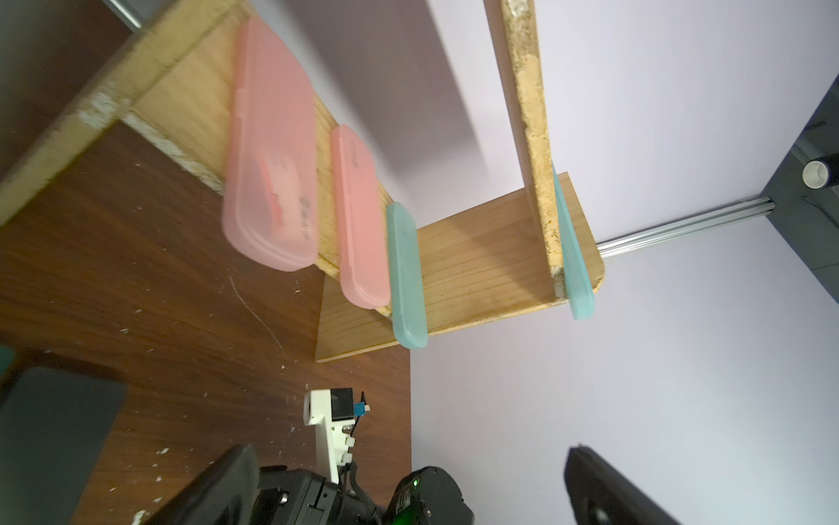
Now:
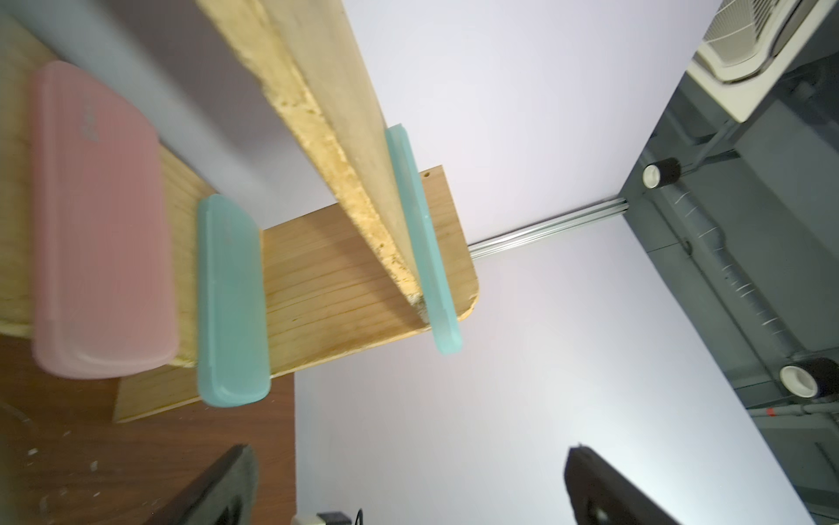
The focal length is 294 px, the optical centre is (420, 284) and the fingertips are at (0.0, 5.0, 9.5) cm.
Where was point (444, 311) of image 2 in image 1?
[583, 279]
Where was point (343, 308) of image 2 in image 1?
[481, 287]
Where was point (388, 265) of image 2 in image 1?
[547, 238]
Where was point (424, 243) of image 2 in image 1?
[566, 227]
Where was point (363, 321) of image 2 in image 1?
[499, 296]
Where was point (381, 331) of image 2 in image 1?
[515, 304]
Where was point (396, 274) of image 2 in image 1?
[550, 246]
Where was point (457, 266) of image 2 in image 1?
[585, 252]
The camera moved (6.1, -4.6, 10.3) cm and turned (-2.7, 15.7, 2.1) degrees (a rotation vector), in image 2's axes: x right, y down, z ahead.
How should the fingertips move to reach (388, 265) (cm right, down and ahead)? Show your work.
Same point in image 1: (547, 238)
Lens distortion: small
With the camera's turn undone = (547, 238) rotated by (2.7, -15.7, -2.1) degrees = (458, 225)
Shift in x = 458 - 388 = 70 px
Pixels from centre = 458 - 420 = 38 px
Depth = (focal length * move right - pixels from centre * move ahead) / shift = (294 * 6.1 - 38 * 10.3) / 70 = (1793.4 - 391.4) / 70 = 1402 / 70 = 20.0 cm
Right of the camera = (x - centre x) * depth / focal length = (388 - 420) * 20.0 / 294 = -2.2 cm
Down from the camera = (y - centre y) * depth / focal length = (265 - 284) * 20.0 / 294 = -1.3 cm
From the fingertips = (right, down, depth) - fingertips = (-2.2, -1.3, 20.0) - (0.0, 5.0, 9.5) = (-2.2, -6.3, 10.5) cm
If I closed now, would that point be between the fingertips? no
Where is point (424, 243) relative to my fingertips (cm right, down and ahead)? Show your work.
Same point in image 1: (566, 227)
Lens distortion: small
With the camera's turn undone = (566, 227) rotated by (2.7, -15.7, -2.1) degrees = (474, 215)
Shift in x = 474 - 424 = 50 px
Pixels from centre = 474 - 420 = 54 px
Depth = (focal length * move right - pixels from centre * move ahead) / shift = (294 * 6.1 - 54 * 10.3) / 50 = (1793.4 - 556.2) / 50 = 1237.2 / 50 = 24.7 cm
Right of the camera: about 0.3 cm
Down from the camera: about -3.2 cm
From the fingertips = (right, down, depth) - fingertips = (0.3, -3.2, 24.7) - (0.0, 5.0, 9.5) = (0.3, -8.2, 15.2) cm
If I closed now, would that point be between the fingertips? no
